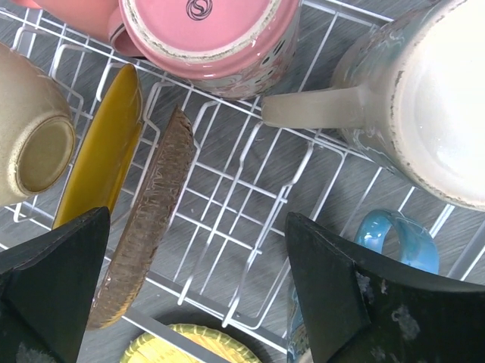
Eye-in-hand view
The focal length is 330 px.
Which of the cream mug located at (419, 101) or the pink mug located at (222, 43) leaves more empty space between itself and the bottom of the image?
the pink mug
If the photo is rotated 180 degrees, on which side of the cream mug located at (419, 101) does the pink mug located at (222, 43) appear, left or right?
right
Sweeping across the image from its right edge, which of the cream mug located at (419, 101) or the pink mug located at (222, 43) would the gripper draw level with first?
the cream mug
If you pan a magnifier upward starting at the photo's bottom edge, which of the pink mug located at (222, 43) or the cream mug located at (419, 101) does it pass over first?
the cream mug
